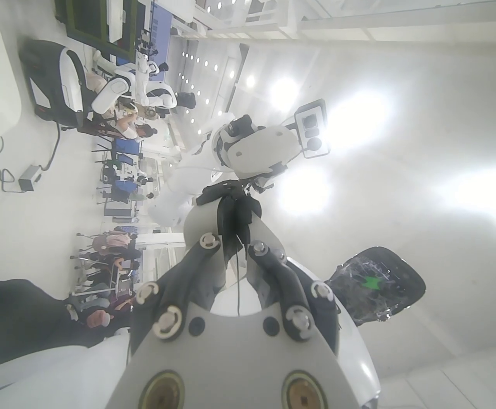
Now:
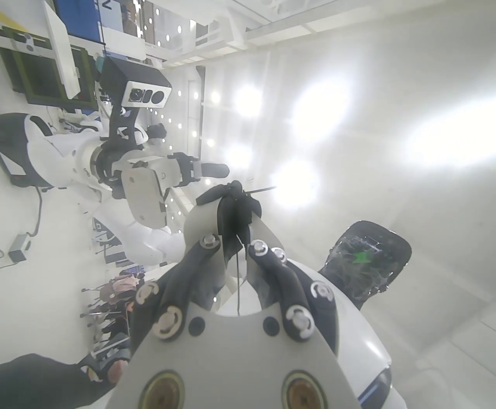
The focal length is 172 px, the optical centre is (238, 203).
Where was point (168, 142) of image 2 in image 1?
[191, 115]
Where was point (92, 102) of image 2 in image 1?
[129, 52]
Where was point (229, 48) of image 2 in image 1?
[279, 33]
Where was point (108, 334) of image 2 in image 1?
[91, 281]
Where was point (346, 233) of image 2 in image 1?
[360, 254]
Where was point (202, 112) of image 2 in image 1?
[233, 93]
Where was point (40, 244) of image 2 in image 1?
[48, 180]
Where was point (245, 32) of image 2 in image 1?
[301, 20]
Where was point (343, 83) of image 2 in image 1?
[386, 103]
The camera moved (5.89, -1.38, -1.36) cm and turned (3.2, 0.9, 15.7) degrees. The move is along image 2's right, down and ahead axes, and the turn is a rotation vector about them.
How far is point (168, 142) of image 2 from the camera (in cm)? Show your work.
Match in image 1: (191, 115)
Lens distortion: small
Corrected for the turn = (191, 115) rotated by (-3.2, -0.9, -15.7) degrees = (169, 142)
Parallax in x = 169 - 168 = 1 px, too small to triangulate
Depth ≈ 686.8 cm
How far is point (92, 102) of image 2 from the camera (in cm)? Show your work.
Match in image 1: (129, 52)
Lens distortion: small
Corrected for the turn = (129, 52) rotated by (-3.2, -0.9, -15.7) degrees = (95, 100)
Parallax in x = 95 - 92 = 3 px, too small to triangulate
Depth ≈ 216.9 cm
